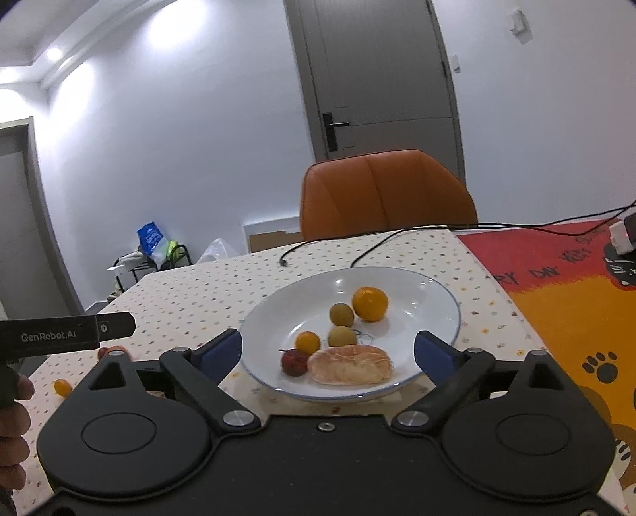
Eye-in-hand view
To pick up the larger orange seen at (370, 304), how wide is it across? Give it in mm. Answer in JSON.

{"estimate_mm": 37}

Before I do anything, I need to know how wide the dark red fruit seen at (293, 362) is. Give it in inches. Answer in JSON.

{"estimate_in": 0.9}

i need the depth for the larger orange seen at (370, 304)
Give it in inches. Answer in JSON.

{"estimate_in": 11.4}

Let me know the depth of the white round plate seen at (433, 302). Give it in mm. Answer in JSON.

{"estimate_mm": 280}

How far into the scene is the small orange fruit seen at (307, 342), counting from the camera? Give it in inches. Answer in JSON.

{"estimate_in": 10.4}

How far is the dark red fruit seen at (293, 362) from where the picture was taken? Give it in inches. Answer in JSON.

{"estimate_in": 9.6}

